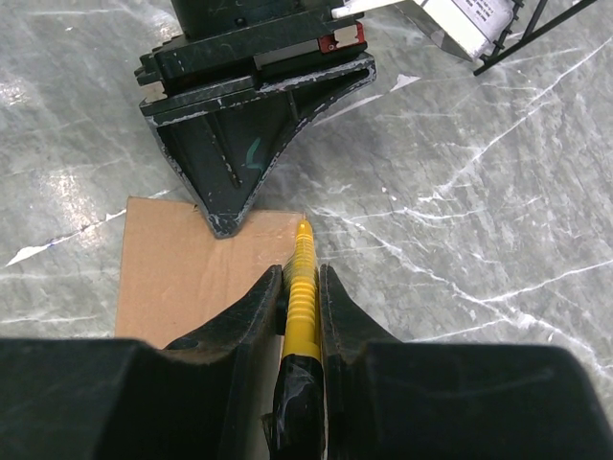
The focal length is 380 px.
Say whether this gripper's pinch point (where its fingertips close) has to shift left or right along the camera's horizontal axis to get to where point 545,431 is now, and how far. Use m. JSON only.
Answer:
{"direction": "right", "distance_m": 0.024}

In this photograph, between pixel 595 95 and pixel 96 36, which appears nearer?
pixel 96 36

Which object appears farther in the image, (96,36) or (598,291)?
(598,291)

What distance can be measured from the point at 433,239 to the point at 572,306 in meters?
0.156

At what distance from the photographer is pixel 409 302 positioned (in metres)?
0.306

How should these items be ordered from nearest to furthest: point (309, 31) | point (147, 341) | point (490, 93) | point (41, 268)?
point (309, 31) < point (147, 341) < point (41, 268) < point (490, 93)

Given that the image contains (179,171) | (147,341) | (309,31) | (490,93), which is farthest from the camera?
(490,93)

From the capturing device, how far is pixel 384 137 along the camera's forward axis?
0.989ft

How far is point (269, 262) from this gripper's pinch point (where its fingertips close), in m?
0.073

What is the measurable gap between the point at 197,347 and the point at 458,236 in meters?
0.284

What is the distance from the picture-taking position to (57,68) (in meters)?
0.249

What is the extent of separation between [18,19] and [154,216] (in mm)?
172

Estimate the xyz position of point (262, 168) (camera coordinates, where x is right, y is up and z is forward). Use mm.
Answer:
(-26, 30, 190)

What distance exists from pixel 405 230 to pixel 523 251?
11.6cm

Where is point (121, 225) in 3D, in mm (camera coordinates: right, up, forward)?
(-132, 1, 257)

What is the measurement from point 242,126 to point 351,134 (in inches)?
5.40

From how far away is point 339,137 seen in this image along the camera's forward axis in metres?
0.293

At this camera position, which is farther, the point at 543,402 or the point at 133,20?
the point at 133,20

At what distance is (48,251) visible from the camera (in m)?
0.247

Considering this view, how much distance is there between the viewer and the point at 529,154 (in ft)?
1.091

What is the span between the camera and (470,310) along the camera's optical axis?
319 millimetres

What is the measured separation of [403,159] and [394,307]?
0.391 feet

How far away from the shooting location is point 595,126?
1.146 feet

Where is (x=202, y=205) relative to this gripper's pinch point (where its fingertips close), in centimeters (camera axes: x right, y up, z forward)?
(-5.3, 3.0, 4.9)

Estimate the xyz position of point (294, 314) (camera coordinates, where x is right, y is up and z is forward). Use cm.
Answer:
(-0.6, -2.6, 11.1)

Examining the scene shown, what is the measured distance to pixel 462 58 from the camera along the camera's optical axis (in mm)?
318

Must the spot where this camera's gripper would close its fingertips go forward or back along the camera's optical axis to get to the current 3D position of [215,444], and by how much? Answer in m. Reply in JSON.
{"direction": "back", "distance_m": 0.090}
